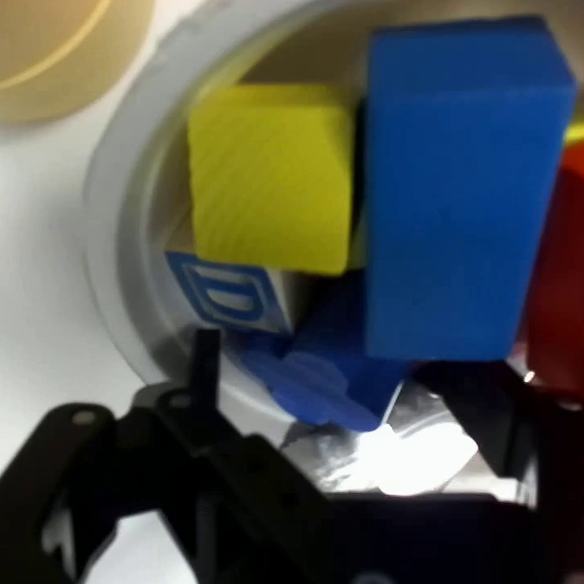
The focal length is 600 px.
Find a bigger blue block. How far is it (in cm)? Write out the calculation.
Location: (461, 203)
Edge pixels: (366, 189), (552, 189)
Size in the image = 552 - 366 = 186 px
Real size ≈ 3.0 cm
Depth = focal length * real size / size in the image = 600 * 3.0 / 186 = 9.7 cm
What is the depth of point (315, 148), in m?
0.11
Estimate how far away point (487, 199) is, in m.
0.10
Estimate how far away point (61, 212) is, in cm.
20.6
